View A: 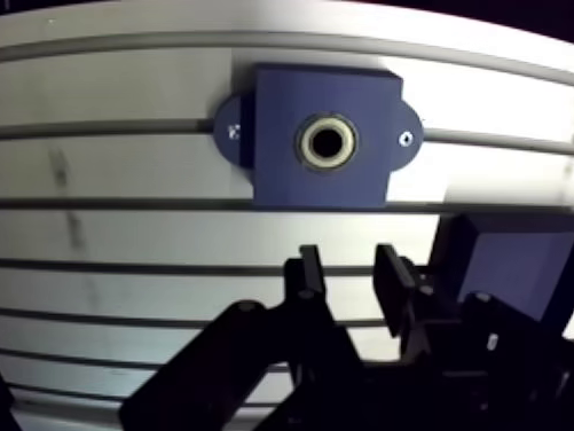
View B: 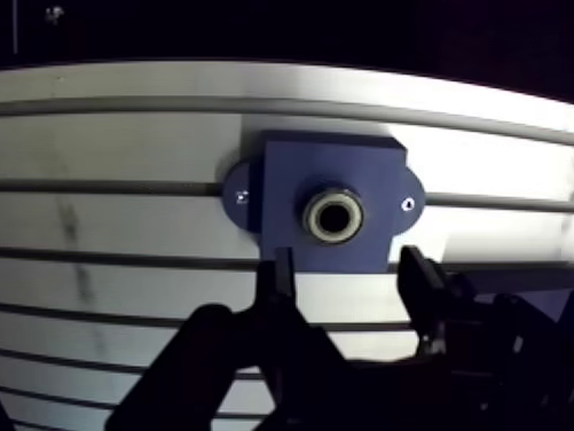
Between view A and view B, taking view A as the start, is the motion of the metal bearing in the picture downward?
Yes.
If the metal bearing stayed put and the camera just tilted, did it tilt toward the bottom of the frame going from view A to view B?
No.
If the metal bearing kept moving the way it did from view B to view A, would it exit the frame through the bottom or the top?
The top.
